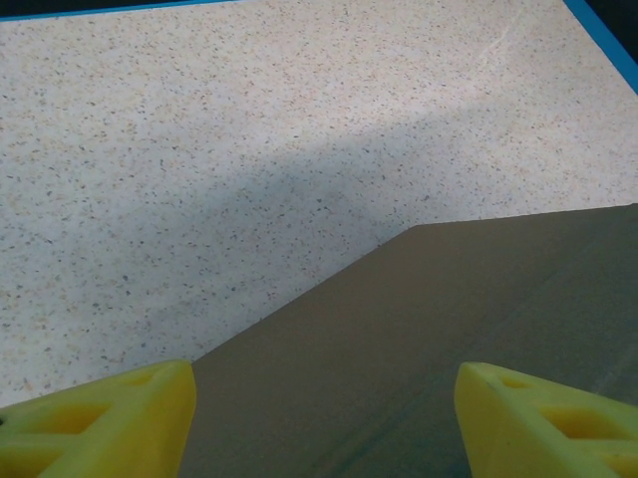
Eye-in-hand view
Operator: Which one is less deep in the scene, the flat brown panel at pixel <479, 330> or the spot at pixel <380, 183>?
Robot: The flat brown panel at pixel <479, 330> is nearer the lens.
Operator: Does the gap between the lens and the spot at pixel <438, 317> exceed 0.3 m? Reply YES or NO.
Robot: NO
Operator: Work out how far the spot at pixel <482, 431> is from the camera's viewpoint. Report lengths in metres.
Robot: Depth: 0.079 m.
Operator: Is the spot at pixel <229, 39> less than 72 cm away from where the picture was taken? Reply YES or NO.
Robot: YES
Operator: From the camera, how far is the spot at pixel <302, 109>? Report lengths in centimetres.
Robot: Roughly 38.5 cm.
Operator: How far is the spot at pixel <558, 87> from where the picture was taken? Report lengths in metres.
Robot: Looks like 0.495 m.
